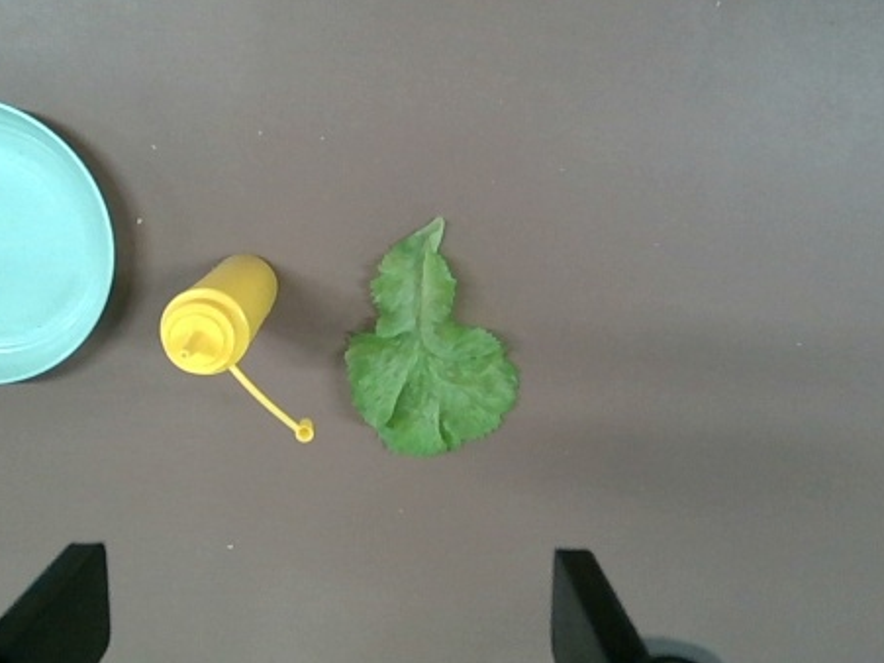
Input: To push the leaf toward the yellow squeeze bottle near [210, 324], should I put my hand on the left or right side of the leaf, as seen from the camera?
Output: Right.
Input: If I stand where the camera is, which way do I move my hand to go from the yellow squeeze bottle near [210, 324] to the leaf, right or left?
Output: Right.
